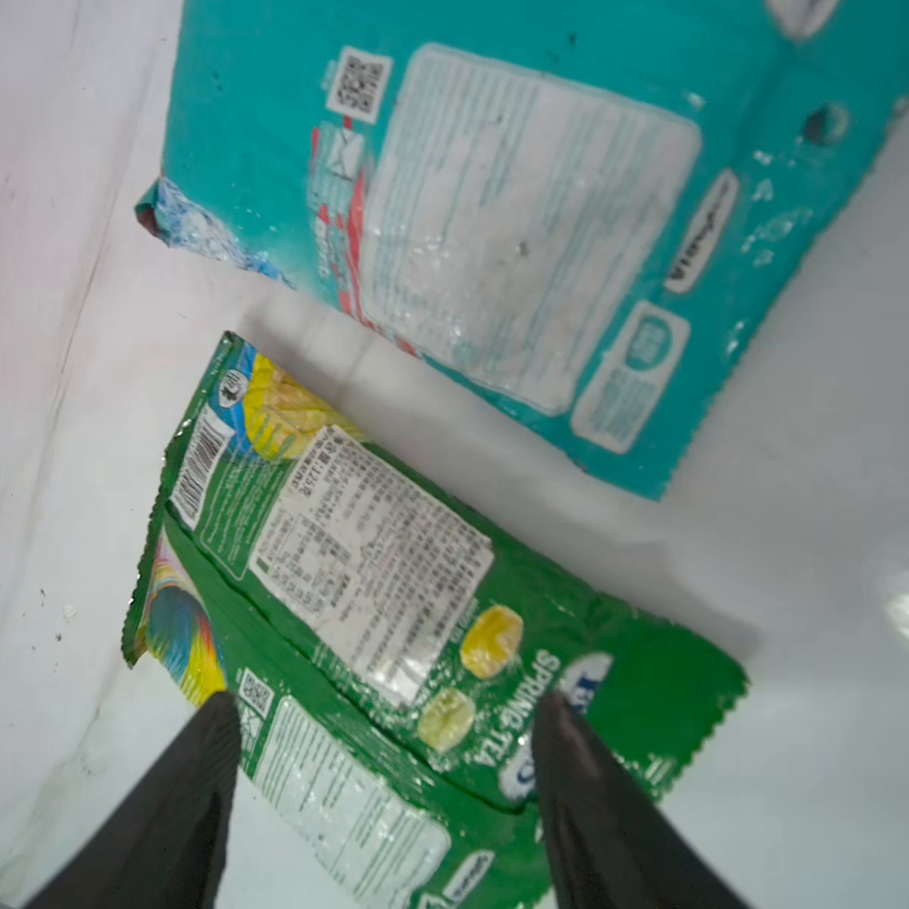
Camera view: the teal packet at (x=500, y=198) left or right of the gripper?
(a) right
(b) left
Answer: (a)
Does the TCP fall short of the green packet at (x=382, y=566) after 0.029 m along its heading?
(a) No
(b) Yes
Answer: (b)
Tell me how far into the scene the teal packet at (x=500, y=198) sits, measured from the camera.
(a) 0.024 m
(b) 0.050 m
(c) 0.102 m
(d) 0.012 m
Answer: (c)
in the cam frame, jaws up or down toward the teal packet at (x=500, y=198)
(a) down
(b) up
Answer: (b)
